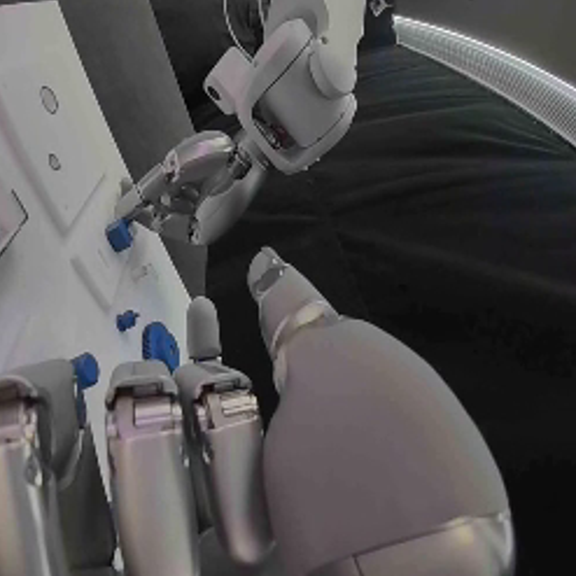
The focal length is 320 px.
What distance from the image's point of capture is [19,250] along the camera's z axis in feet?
0.543

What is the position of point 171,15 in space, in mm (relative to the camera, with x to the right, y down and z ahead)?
(-487, -941, 1119)

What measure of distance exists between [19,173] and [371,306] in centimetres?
76.5

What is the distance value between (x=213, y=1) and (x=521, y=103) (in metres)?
1.617

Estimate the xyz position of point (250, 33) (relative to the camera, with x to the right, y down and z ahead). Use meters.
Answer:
(-0.181, -1.011, 1.383)

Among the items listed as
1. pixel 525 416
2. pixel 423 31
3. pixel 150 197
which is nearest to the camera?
pixel 150 197

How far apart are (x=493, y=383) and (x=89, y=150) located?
0.769 meters

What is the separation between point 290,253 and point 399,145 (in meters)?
0.787

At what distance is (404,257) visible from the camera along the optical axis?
909 mm

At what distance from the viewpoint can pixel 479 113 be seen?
4.792 ft

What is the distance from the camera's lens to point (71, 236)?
223 millimetres

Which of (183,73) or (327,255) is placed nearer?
(327,255)

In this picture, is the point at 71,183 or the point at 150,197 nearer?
the point at 71,183

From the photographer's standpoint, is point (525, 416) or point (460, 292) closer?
point (525, 416)

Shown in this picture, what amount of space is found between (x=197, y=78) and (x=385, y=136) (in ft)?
3.077

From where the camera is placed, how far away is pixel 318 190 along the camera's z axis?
1289 millimetres

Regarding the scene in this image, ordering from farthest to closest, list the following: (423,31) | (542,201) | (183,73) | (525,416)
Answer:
(423,31) > (183,73) > (542,201) > (525,416)

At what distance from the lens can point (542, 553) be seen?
0.355 m

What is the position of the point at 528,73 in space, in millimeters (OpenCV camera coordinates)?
(1271, -958, 1270)

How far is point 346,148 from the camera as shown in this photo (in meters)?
1.492

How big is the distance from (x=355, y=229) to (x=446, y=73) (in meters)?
1.685

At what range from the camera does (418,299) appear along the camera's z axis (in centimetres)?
78.9

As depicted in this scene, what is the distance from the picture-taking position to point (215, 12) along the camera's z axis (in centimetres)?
118.9
